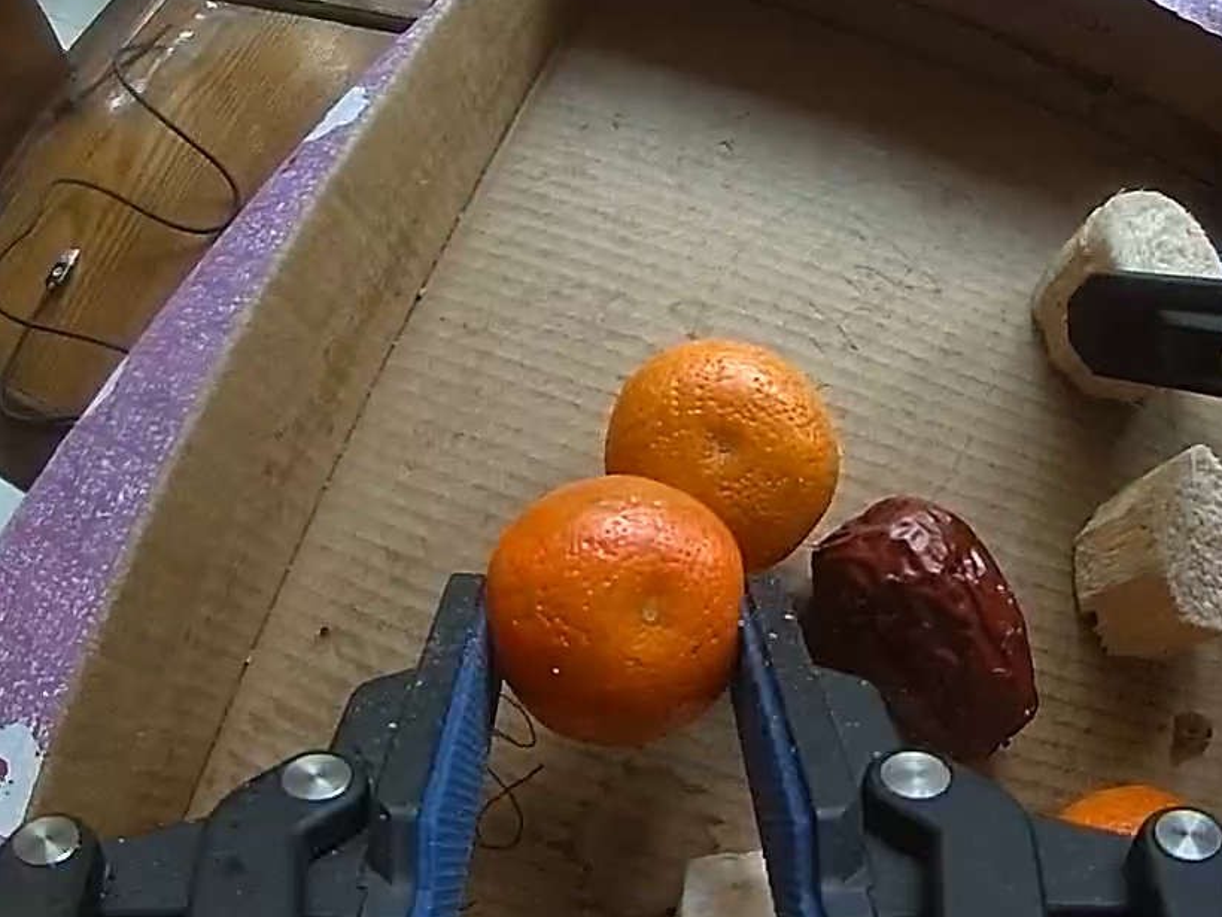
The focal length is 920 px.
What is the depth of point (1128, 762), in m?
0.138
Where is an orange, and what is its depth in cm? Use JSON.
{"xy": [614, 591], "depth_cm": 10.4}
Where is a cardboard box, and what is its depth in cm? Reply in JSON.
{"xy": [738, 99], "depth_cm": 19.2}
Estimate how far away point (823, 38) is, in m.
0.201
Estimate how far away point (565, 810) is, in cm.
13.2
